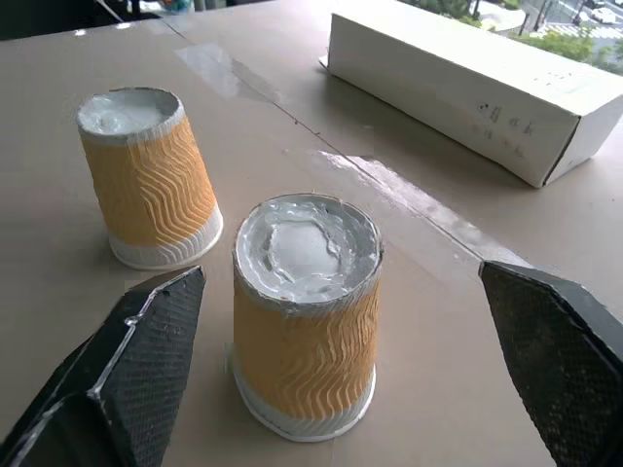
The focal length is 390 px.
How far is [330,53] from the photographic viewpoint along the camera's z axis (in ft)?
1.387

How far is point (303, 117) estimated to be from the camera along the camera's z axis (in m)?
0.368

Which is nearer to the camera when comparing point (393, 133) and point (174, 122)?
point (174, 122)

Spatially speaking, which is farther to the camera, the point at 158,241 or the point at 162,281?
the point at 158,241

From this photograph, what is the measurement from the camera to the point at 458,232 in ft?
0.843

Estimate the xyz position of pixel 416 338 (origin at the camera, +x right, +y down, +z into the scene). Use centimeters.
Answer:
(5.6, 5.4, 19.8)

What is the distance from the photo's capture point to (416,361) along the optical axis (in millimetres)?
189

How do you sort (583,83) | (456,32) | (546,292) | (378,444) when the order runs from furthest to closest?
(456,32)
(583,83)
(378,444)
(546,292)

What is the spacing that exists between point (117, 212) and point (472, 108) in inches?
10.79

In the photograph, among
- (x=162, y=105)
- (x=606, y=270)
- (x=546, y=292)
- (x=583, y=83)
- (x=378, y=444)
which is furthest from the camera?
(x=583, y=83)

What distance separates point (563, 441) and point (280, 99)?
0.375 meters

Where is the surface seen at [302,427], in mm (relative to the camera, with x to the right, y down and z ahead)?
(-2, 79, 156)

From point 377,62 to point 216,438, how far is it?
347 millimetres

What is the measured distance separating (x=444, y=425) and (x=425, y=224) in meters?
0.133

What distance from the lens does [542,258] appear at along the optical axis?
24.0cm

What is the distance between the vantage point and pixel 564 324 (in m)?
0.068

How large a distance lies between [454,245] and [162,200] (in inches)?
7.01

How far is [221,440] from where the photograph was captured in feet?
0.538

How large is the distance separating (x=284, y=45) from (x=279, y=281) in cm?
45.9

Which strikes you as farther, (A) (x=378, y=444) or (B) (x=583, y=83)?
(B) (x=583, y=83)

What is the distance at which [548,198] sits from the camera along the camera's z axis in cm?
28.4

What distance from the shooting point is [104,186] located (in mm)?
193

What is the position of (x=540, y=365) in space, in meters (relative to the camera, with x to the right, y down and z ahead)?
(0.046, 0.026, 0.075)
